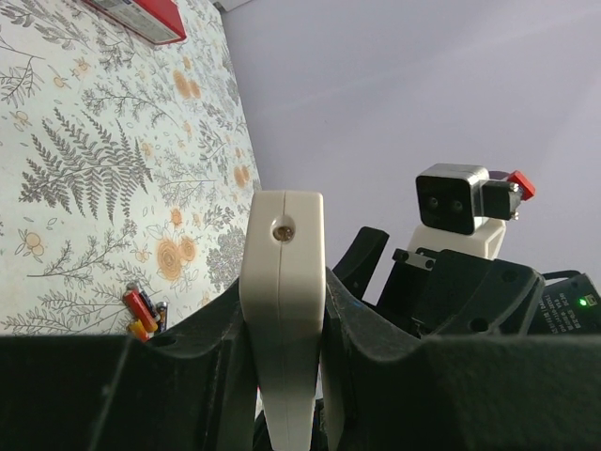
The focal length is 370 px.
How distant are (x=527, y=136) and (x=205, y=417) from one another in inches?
30.70

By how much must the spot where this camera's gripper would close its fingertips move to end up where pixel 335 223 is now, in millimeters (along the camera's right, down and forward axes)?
(90, -30, 618)

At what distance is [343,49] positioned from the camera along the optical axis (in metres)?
0.747

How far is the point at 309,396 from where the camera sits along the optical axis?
0.394 ft

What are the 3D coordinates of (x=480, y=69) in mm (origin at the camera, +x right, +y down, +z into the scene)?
(352, -298, 684)

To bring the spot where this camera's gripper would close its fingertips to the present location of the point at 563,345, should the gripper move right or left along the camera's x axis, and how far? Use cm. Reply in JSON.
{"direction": "right", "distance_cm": 2.6}

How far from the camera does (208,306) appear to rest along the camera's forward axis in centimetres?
9.9

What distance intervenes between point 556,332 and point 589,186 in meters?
0.567

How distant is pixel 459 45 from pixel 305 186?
0.398 meters

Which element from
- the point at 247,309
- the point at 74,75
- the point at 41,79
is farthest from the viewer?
the point at 74,75

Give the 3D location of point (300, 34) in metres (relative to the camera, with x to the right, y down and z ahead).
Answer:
(0.014, -0.408, 0.767)

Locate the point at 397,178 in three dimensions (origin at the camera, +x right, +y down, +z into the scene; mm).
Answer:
(208, -101, 733)

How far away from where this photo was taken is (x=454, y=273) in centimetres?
22.2

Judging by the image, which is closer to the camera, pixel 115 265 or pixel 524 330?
pixel 524 330

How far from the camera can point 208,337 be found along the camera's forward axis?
78 millimetres

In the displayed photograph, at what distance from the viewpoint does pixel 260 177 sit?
0.799m

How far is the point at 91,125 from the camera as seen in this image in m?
0.325

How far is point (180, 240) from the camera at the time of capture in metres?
0.419

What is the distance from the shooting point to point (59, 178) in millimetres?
278

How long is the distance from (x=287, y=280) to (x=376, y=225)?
685 millimetres

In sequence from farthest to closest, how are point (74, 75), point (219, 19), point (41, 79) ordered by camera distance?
point (219, 19) → point (74, 75) → point (41, 79)

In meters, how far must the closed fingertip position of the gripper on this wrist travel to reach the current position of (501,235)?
0.169

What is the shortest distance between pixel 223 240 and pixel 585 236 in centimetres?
63.6

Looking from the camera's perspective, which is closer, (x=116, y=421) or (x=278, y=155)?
(x=116, y=421)

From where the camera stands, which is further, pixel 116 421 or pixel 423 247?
pixel 423 247

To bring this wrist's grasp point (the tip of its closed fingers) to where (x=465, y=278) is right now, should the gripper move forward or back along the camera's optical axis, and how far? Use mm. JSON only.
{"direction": "forward", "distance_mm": 68}

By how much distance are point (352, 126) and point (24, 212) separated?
621 millimetres
